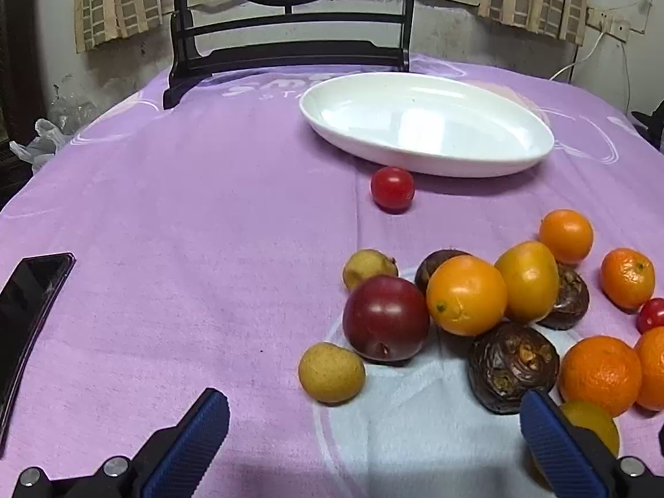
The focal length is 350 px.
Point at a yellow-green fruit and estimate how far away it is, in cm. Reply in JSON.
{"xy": [332, 373], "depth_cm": 13.9}
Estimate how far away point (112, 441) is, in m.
0.123
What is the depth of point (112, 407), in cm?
13.4
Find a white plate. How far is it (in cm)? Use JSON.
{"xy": [412, 120], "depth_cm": 34.9}
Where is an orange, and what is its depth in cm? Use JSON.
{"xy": [466, 292], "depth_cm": 13.8}
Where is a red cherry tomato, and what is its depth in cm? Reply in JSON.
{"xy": [393, 185], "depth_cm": 22.6}
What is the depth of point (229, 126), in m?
0.325
